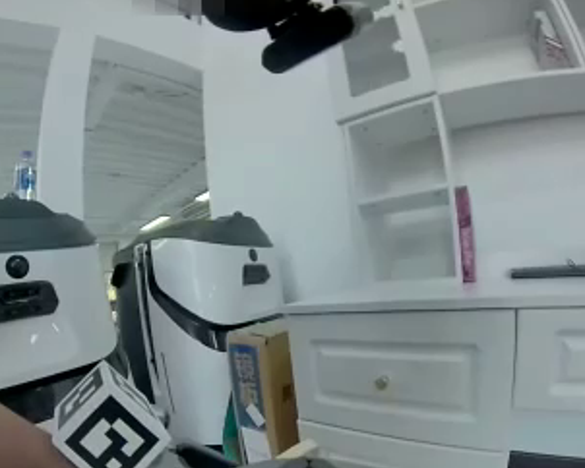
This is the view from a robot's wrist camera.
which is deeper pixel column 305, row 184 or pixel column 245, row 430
Pixel column 305, row 184
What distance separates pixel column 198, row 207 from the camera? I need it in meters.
5.35 m
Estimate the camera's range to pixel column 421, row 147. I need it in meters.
1.05 m
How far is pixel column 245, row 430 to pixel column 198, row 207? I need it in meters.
5.03 m
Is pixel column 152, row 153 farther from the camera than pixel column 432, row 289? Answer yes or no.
Yes
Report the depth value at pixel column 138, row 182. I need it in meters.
4.66 m
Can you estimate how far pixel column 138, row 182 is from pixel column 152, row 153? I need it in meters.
1.09 m
